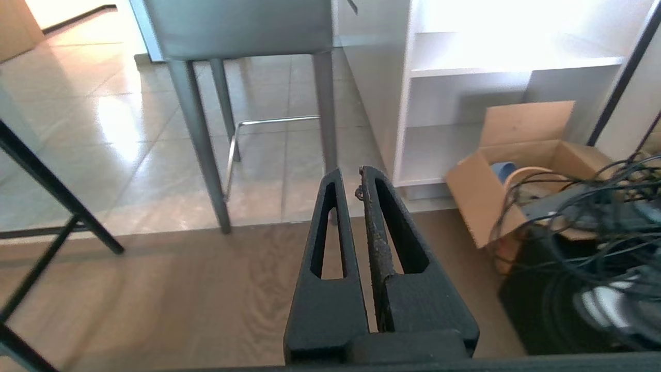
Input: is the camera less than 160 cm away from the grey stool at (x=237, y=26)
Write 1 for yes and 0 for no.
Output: 1
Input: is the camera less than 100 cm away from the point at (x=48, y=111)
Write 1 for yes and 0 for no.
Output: 0
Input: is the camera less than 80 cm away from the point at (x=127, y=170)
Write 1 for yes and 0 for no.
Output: 0
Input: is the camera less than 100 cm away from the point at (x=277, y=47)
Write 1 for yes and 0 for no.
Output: 1
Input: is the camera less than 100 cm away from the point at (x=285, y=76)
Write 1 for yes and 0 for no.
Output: 0
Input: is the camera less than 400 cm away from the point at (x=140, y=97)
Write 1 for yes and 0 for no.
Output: 1
